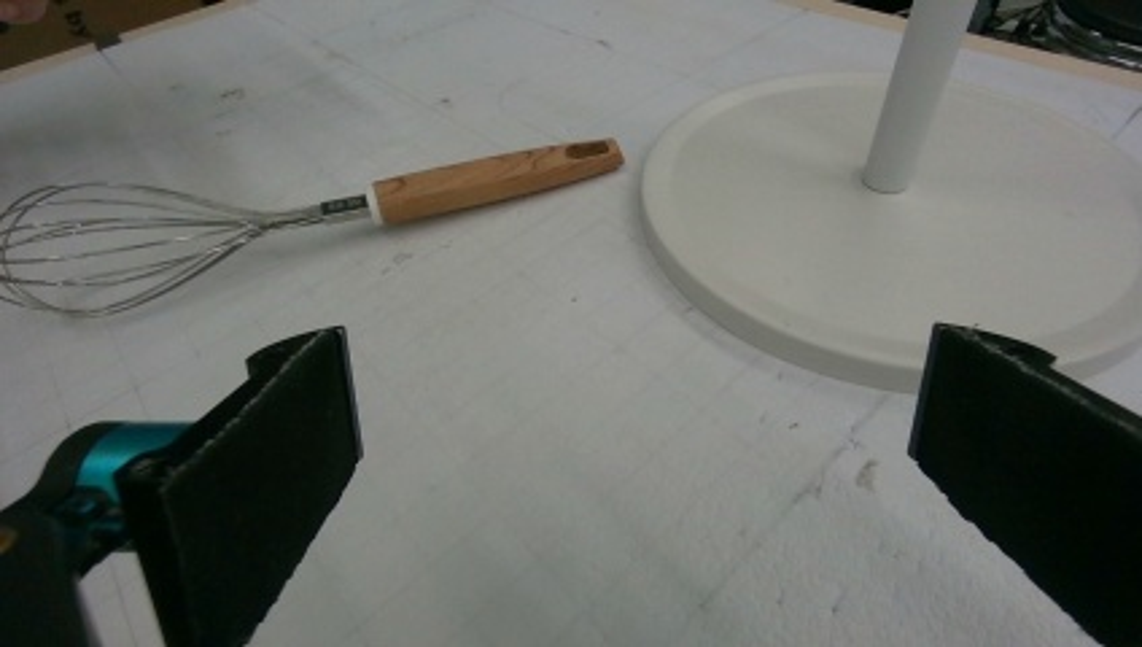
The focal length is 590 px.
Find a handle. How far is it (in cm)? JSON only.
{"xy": [464, 184], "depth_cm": 26.4}
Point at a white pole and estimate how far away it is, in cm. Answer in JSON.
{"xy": [930, 44], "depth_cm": 20.5}
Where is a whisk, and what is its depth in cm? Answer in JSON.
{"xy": [106, 243], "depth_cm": 28.4}
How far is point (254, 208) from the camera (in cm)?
29.4
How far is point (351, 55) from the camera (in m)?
0.418
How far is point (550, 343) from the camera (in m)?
0.217
